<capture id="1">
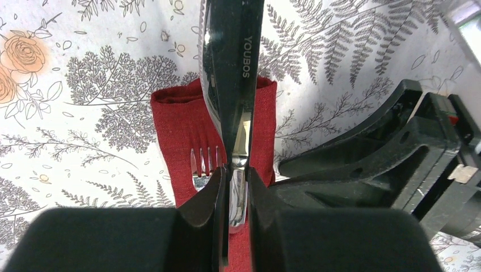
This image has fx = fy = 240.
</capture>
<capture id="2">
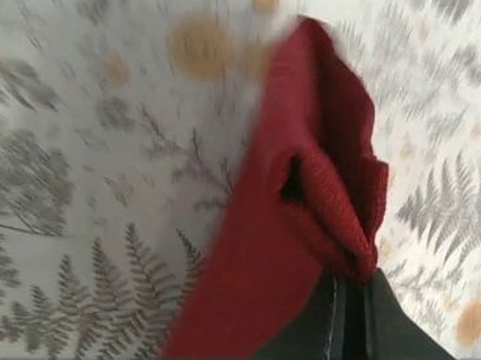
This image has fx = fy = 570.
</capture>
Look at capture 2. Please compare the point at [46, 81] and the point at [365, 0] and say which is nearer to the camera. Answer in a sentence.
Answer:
The point at [46, 81] is closest.
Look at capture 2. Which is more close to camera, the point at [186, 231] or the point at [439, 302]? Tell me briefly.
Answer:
The point at [186, 231].
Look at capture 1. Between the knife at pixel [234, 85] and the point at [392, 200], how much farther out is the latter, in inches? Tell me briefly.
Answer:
1in behind.
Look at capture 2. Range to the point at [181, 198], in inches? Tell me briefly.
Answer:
14in or so.
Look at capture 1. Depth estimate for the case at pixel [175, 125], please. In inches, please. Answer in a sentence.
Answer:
It's about 7in away.
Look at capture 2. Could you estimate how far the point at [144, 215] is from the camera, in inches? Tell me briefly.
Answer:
Looks like 14in.
